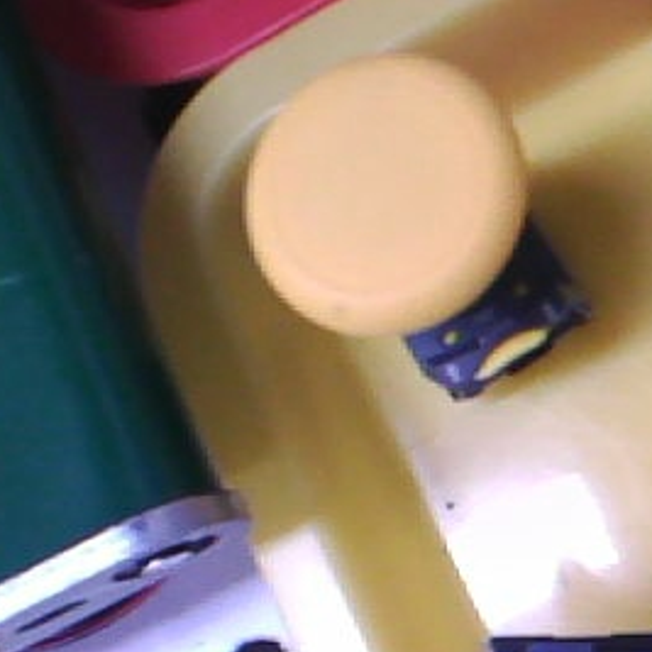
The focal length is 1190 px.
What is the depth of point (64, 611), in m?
0.181
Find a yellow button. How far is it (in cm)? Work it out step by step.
Position in the image: (389, 177)
Edges: (250, 229), (520, 161)
Apparent size = √((520 − 250)² + (229 − 161)²) = 278 px
Physical size ≈ 3.7 cm
Distance = focal length × physical size ÷ apparent size = 1190 × 3.7 ÷ 278 = 15.8 cm
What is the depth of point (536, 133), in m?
0.232
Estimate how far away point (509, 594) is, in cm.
22.2
